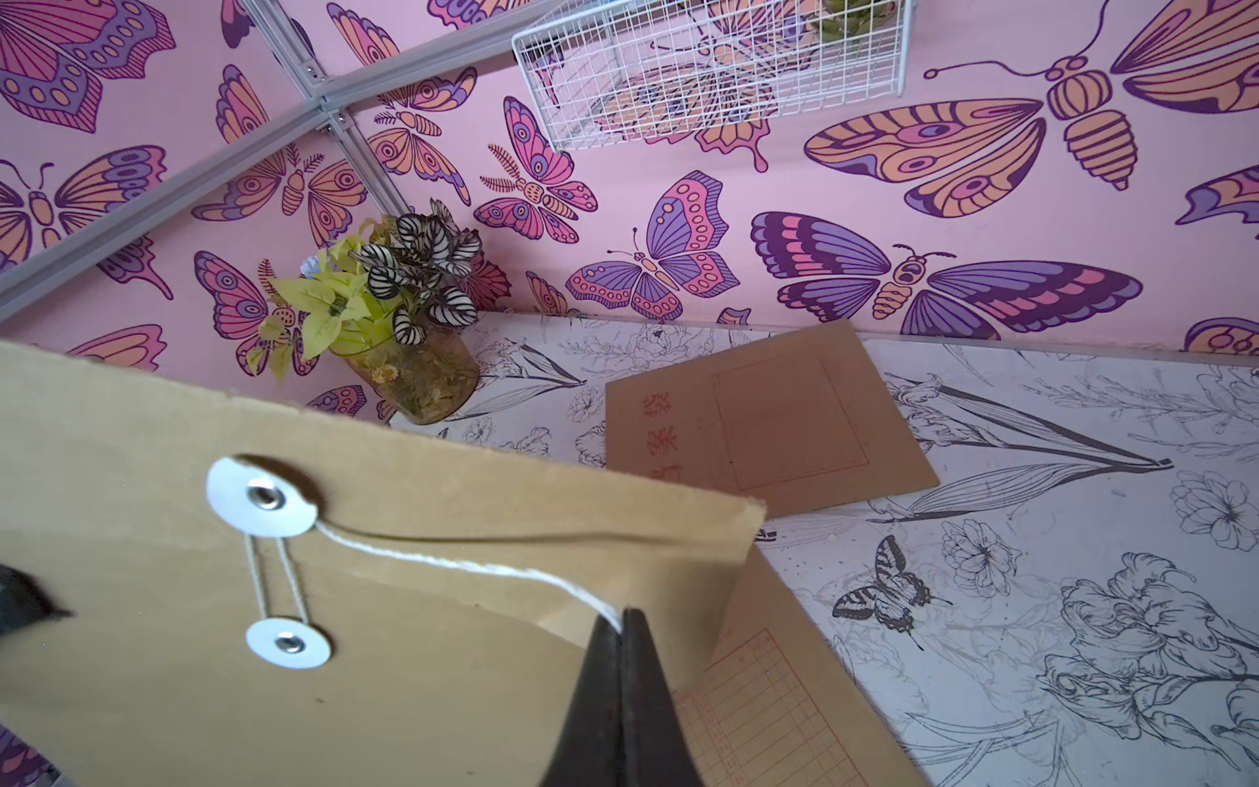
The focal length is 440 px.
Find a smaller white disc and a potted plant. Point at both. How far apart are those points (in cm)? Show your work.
Smaller white disc: at (282, 641), depth ≈ 13.4 cm
Potted plant: at (382, 302), depth ≈ 54.7 cm
Offset in the image plane ≈ 25.4 cm
Depth offset = 54.7 - 13.4 = 41.3 cm
Distance = √(offset in the image plane² + depth offset²) = √(25.4² + 41.3²) = 48.5 cm
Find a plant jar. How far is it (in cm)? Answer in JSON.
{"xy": [426, 375], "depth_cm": 67.9}
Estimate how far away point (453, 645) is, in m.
0.130
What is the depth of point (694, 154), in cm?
52.8
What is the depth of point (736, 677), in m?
0.383
